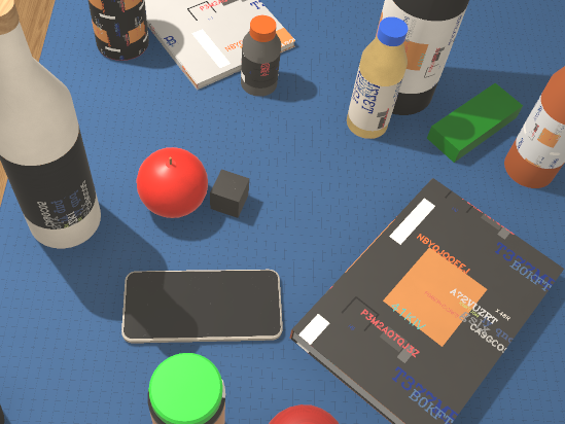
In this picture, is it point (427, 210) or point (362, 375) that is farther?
point (427, 210)

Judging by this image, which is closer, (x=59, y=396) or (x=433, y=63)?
(x=59, y=396)

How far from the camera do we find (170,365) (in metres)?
0.57

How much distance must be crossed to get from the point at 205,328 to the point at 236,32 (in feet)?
1.34

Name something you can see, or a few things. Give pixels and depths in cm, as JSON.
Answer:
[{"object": "block", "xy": [473, 121], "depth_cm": 86.7}, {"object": "bottle", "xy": [379, 80], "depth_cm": 78.6}, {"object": "can", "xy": [116, 7], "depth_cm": 82.9}, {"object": "book", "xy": [427, 312], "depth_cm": 73.0}]

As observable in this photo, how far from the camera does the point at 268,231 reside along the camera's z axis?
2.600ft

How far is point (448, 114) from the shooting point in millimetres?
870

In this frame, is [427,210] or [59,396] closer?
[59,396]

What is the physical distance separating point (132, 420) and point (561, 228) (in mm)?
510

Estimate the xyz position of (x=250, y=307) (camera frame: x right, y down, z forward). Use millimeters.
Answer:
(-32, 96, 734)

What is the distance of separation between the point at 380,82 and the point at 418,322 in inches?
10.25

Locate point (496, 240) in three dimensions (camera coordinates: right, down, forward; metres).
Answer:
(0.230, 0.030, 0.782)

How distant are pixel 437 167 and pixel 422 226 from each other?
0.346ft

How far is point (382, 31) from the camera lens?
0.75m

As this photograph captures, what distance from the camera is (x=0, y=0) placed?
1.735ft

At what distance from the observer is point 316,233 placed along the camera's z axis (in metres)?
0.80

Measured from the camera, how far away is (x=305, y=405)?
2.098 feet

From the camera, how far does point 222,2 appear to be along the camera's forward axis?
96.0 centimetres
